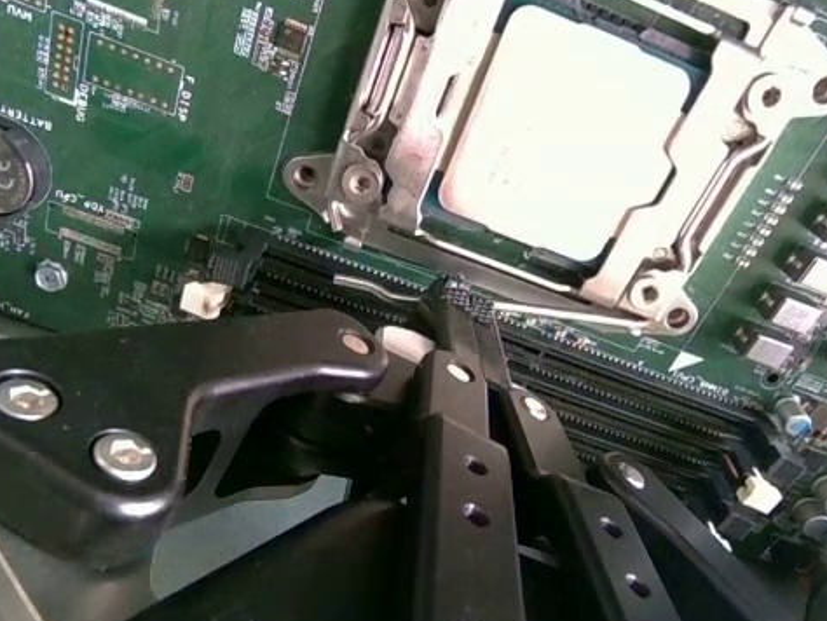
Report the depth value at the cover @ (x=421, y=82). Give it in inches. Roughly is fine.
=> 5
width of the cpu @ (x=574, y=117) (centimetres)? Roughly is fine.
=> 4
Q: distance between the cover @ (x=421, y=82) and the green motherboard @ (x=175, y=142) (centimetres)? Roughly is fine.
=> 6
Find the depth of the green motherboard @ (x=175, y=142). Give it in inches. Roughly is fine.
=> 6
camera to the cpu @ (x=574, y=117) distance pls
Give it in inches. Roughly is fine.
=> 5
